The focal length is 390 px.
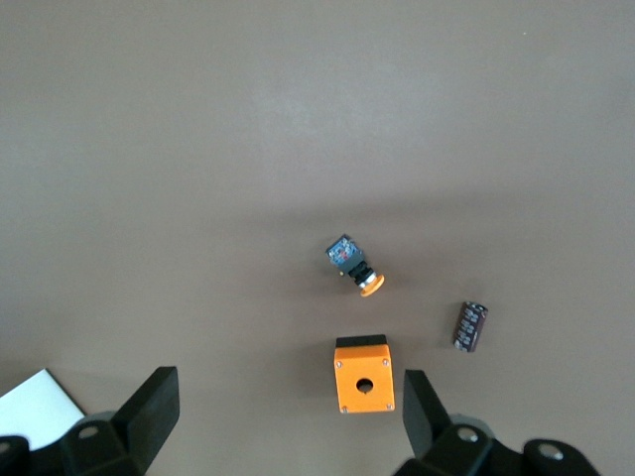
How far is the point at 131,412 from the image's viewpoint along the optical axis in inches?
4.60

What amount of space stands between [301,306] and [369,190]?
0.610 feet

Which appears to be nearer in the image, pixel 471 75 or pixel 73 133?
pixel 471 75

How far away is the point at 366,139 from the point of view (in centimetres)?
48.2

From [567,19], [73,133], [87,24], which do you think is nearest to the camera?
[567,19]

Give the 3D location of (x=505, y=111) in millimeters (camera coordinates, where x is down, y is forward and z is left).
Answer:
(-155, 462, -225)

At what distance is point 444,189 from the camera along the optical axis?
0.49 meters

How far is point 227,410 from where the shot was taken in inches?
22.99

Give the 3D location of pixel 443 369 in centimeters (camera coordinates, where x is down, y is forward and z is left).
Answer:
(18.4, 54.3, -17.4)

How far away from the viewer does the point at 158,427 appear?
13.3 cm

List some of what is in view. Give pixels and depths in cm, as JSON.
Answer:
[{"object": "small dark cylinder", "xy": [471, 327], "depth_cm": 49.8}, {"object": "orange-capped button", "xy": [354, 265], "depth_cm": 49.0}, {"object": "orange cube", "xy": [363, 376], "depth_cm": 48.7}]

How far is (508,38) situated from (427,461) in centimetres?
49.6

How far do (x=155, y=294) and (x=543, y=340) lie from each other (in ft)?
1.79

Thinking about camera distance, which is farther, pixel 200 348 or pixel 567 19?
pixel 200 348

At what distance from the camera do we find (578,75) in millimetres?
448

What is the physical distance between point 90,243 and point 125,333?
142mm

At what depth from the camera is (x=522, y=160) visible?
0.47m

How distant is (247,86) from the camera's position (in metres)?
0.48
